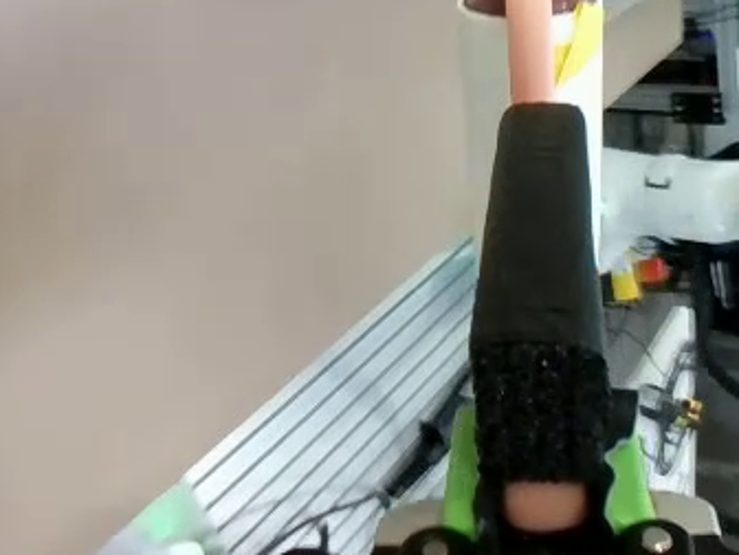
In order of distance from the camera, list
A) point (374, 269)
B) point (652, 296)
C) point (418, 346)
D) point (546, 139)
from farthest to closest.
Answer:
point (652, 296), point (418, 346), point (374, 269), point (546, 139)

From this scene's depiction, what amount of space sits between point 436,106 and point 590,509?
1.766 ft

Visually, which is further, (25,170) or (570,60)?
(25,170)

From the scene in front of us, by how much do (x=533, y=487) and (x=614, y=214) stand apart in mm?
969

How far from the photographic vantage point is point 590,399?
0.109m

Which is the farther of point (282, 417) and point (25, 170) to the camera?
point (282, 417)

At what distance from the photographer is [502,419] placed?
11.1 centimetres

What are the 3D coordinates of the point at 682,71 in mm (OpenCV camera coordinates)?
(872, -571, 2057)

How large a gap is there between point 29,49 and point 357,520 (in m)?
0.642

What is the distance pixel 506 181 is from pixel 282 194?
15.01 inches

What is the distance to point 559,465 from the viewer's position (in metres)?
0.110

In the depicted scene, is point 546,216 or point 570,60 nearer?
point 546,216

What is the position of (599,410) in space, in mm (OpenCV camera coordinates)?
(32, 19, 109)

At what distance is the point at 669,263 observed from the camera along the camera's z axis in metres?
1.251

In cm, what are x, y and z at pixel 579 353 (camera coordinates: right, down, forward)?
(2.9, 1.1, 10.7)

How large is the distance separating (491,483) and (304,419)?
676 millimetres

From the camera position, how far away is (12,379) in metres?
0.388

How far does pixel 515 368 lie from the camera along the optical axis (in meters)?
0.109

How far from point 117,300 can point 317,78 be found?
20.0 cm

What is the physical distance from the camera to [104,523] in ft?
1.465

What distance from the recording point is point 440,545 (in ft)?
0.339

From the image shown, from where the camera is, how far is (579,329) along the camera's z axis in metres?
0.110

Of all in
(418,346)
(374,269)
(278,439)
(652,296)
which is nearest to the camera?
(374,269)
